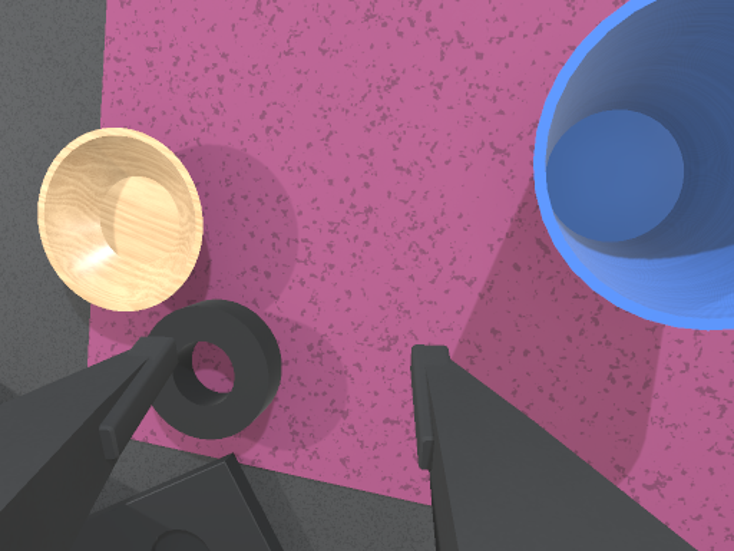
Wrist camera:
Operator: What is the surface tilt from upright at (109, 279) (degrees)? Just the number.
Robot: 48
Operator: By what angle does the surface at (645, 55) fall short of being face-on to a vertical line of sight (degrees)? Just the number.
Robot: 83
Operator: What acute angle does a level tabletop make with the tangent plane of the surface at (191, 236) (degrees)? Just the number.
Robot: 42
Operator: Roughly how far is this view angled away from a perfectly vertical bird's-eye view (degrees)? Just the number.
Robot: 13
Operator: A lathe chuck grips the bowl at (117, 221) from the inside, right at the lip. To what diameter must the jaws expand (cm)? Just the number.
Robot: 8
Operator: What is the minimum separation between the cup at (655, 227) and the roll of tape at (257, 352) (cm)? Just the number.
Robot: 14
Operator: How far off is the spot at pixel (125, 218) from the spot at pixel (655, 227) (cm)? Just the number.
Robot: 25
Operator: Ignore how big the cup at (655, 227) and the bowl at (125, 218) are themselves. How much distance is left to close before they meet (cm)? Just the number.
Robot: 15
